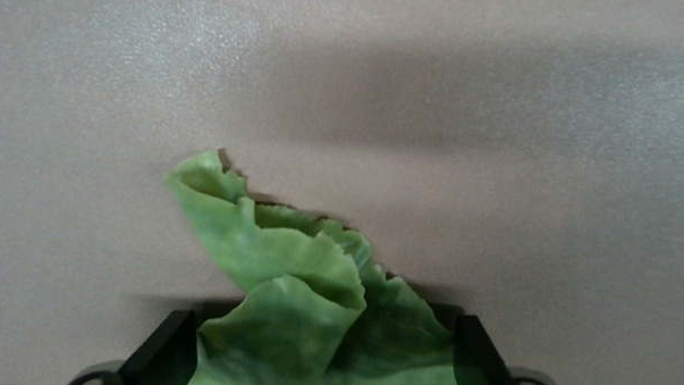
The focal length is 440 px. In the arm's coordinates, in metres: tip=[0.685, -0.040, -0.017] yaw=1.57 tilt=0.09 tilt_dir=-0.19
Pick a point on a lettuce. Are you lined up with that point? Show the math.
Lettuce: at (331, 349)
Going straight down, the gripper lands at: (326, 335)
Offset right in the image ≈ 0.004 m
Offset up in the image ≈ 0.011 m (measured parallel to the ground, though from here the point appears below the landing spot)
Image right, in the arm's axes = (cos(yaw), sin(yaw)) = (cos(1.57), sin(1.57)) = (0.001, 1.000)
Image up, in the arm's axes = (-sin(yaw), cos(yaw)) = (-1.000, 0.001)
Move = offset right × image right + offset up × image up = 0.004 × (0.001, 1.000) + 0.011 × (-1.000, 0.001) = (-0.011, 0.004) m
Target = tip + move = (0.685, -0.040) + (-0.011, 0.004) = (0.674, -0.036) m
Length of the move = √((-0.011)² + 0.004²) = 0.012 m
Lined up (within 0.02 m)? 0.012 < 0.02, so yes
